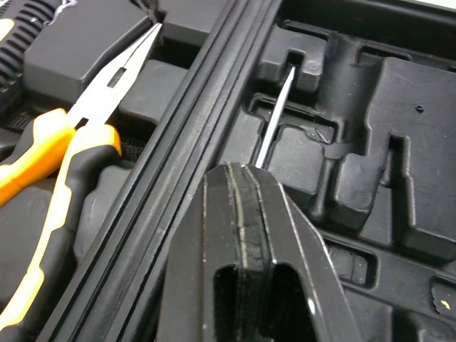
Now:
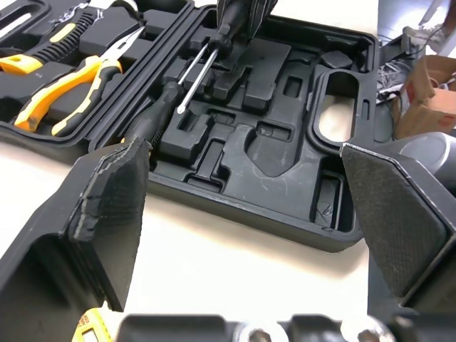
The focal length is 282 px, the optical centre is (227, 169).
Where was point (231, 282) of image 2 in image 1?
out of view
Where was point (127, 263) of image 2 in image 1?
on the gripper
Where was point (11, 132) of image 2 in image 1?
out of view
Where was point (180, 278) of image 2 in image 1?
out of view
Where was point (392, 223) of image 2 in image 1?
on the gripper
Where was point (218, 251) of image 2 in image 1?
out of view
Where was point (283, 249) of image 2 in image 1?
out of view
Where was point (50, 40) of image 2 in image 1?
out of view
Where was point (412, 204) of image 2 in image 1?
on the gripper
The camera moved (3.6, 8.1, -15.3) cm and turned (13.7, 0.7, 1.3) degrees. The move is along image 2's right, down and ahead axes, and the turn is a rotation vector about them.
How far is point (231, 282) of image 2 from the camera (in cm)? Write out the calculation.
Same point in image 1: out of view, so can't triangulate
Depth by eye ≈ 18.4 cm
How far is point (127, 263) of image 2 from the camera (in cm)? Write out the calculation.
Same point in image 1: it moves with the camera, so can't triangulate
Depth by eye ≈ 7.4 cm
